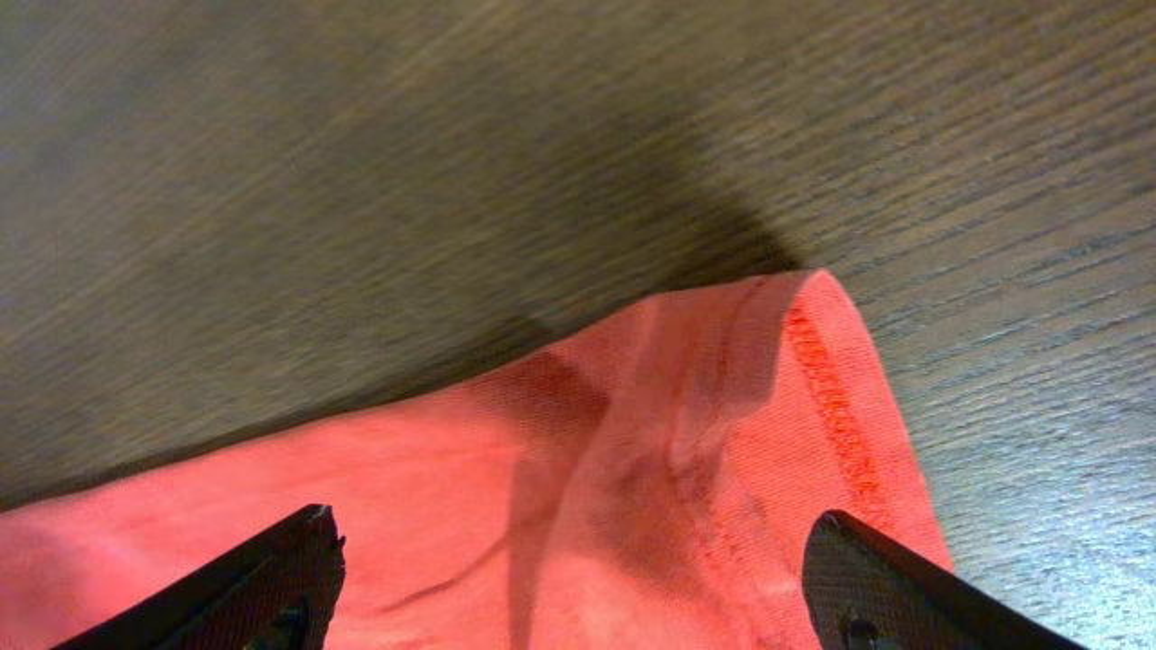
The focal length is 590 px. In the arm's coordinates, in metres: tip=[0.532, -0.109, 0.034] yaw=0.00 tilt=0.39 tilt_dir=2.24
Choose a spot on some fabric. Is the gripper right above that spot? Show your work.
Fabric: pixel (640, 502)
Where the gripper would land: (595, 494)
Gap right in the image ~ 0.008 m
Gap up in the image ~ -0.002 m
Image right, in the arm's axes = (cos(yaw), sin(yaw)) = (cos(0.00), sin(0.00)) = (1.000, 0.000)
Image up, in the arm's axes = (-sin(yaw), cos(yaw)) = (0.000, 1.000)
Move = gap right * image right + gap up * image up = 0.008 * (1.000, 0.000) + (-0.002) * (0.000, 1.000) = (0.008, -0.002) m
Target = tip + move = (0.532, -0.109) + (0.008, -0.002) = (0.540, -0.111) m
Distance to move = sqrt(0.008**2 + (-0.002)**2) = 0.008 m
Lined up (within 0.02 m)? 0.008 < 0.02, so yes
